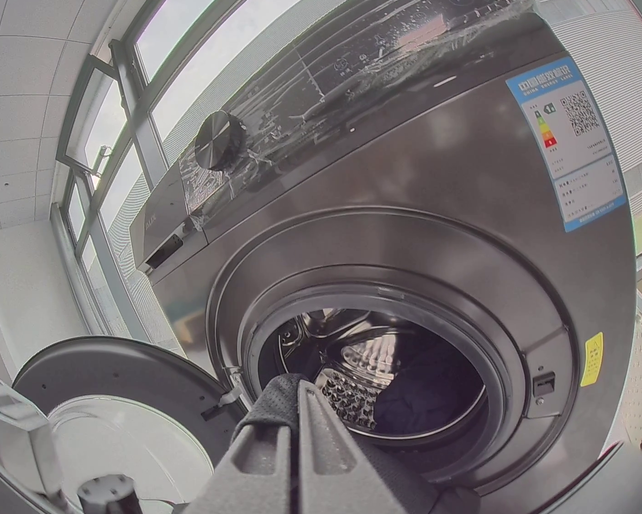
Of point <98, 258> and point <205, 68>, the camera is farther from point <98, 258>.
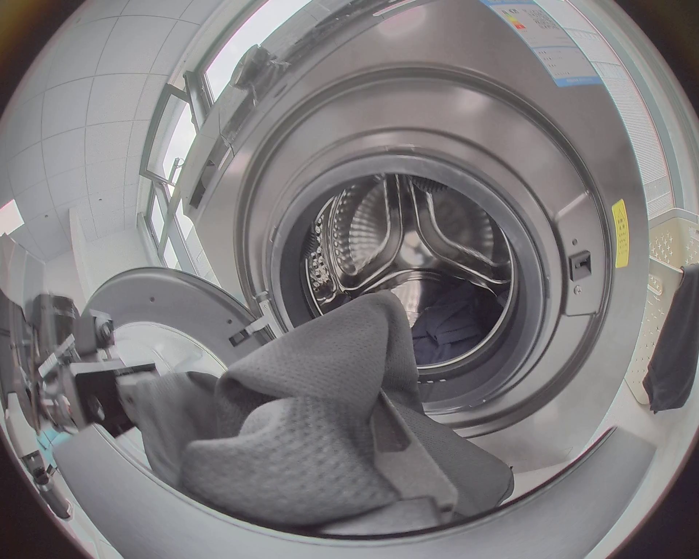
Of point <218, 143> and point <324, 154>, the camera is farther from point <218, 143>.
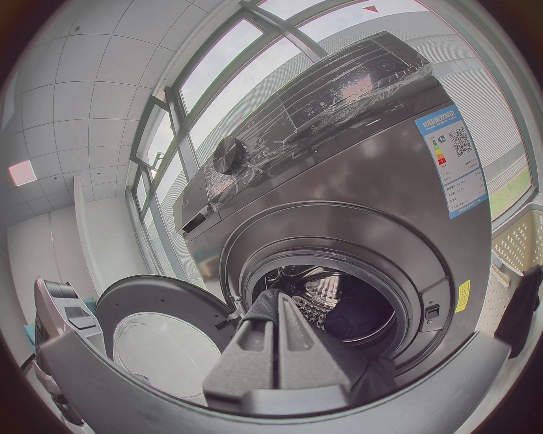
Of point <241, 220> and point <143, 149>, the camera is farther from point <143, 149>.
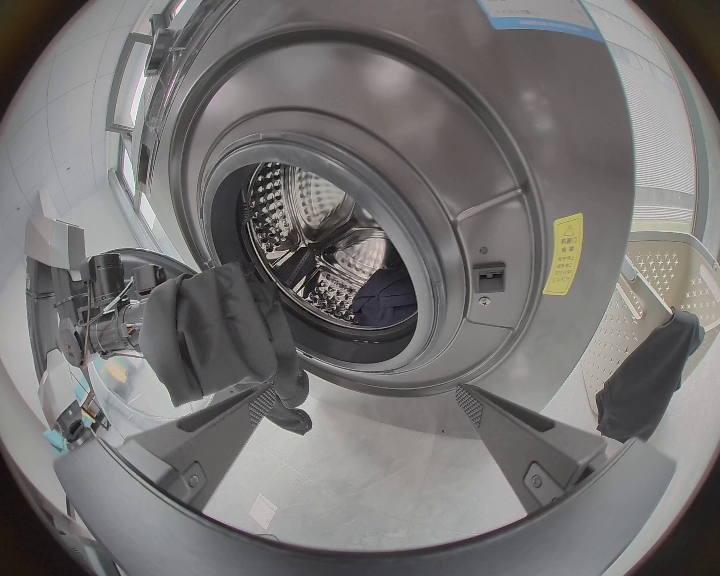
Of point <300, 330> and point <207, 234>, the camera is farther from point <300, 330>.
